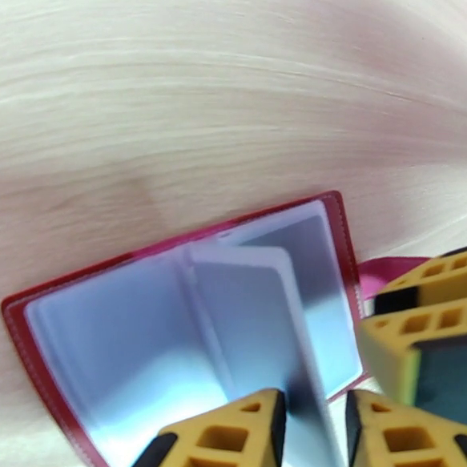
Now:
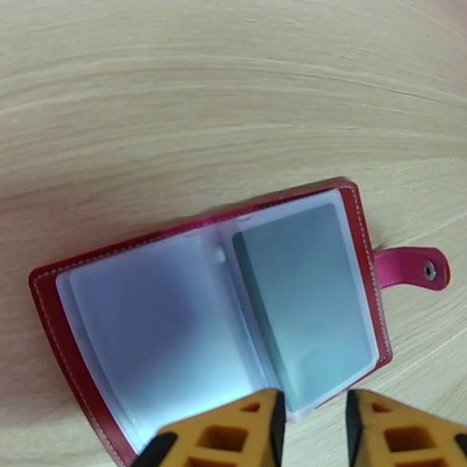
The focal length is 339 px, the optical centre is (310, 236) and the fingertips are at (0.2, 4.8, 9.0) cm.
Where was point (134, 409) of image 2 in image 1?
[106, 425]
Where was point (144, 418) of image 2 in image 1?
[116, 433]
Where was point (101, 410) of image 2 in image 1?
[75, 426]
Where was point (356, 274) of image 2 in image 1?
[339, 286]
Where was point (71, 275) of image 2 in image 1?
[42, 304]
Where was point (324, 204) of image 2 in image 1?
[310, 216]
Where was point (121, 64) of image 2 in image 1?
[99, 58]
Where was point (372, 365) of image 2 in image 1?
[355, 377]
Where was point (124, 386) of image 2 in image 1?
[97, 404]
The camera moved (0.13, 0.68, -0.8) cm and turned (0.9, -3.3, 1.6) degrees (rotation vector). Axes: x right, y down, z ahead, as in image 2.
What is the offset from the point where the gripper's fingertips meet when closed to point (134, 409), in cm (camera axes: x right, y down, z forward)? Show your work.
Match in image 1: (106, 425)
Lens distortion: too large to triangulate
Depth by eye ≈ 10.2 cm
Right of the camera ≈ -6.7 cm
Down from the camera ≈ 6.6 cm
From the fingertips = (right, down, depth) − fingertips = (-6.7, 6.6, 10.2) − (0.2, 4.8, 9.0) = (-6.9, 1.8, 1.2) cm
Would closing now pinch that exact spot? no
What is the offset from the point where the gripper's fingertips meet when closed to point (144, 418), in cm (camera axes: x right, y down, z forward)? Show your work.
Match in image 1: (116, 433)
Lens distortion: too large to triangulate
Depth by eye ≈ 10.4 cm
Right of the camera ≈ -6.5 cm
Down from the camera ≈ 7.1 cm
From the fingertips = (right, down, depth) − fingertips = (-6.5, 7.1, 10.4) − (0.2, 4.8, 9.0) = (-6.7, 2.3, 1.4) cm
Would closing now pinch that exact spot? no
